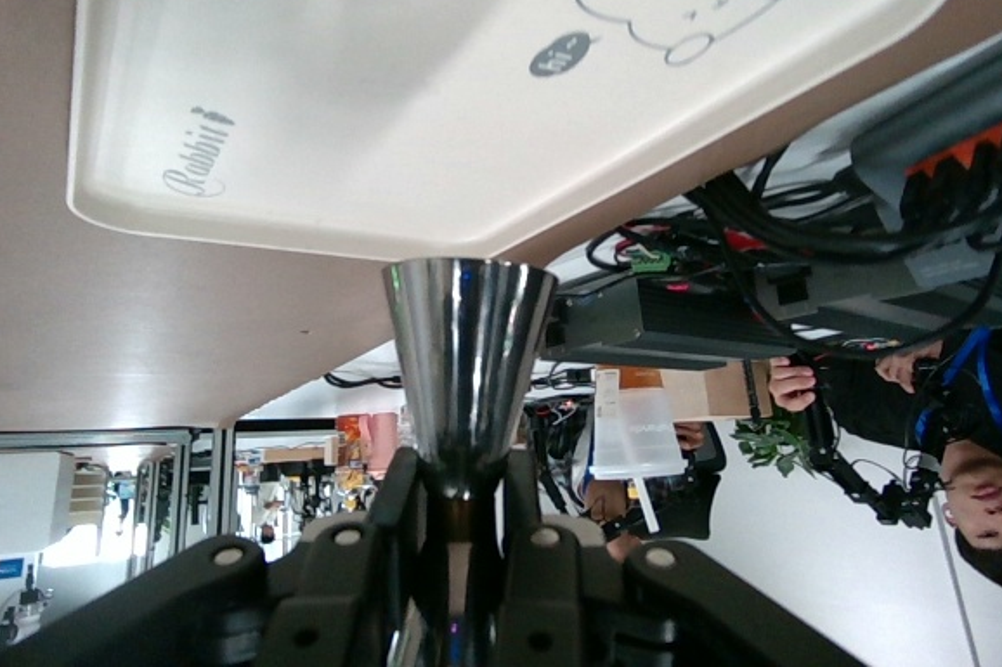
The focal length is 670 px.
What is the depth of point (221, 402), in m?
1.13
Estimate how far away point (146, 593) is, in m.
0.10
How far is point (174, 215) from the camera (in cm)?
33.7
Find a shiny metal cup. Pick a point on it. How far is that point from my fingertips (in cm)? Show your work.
Where the fingertips would meet: pixel (462, 512), depth ≈ 16.4 cm
Shiny metal cup: pixel (470, 316), depth ≈ 13.7 cm
Forward = object depth - fingertip depth = 13.7 - 16.4 = -2.7 cm
Right of the fingertips ≈ 0.3 cm
Down from the fingertips ≈ -5.1 cm
Straight-line distance = √(forward² + right² + down²) = √((-2.7)² + 0.3² + (-5.1)²) = 5.8 cm
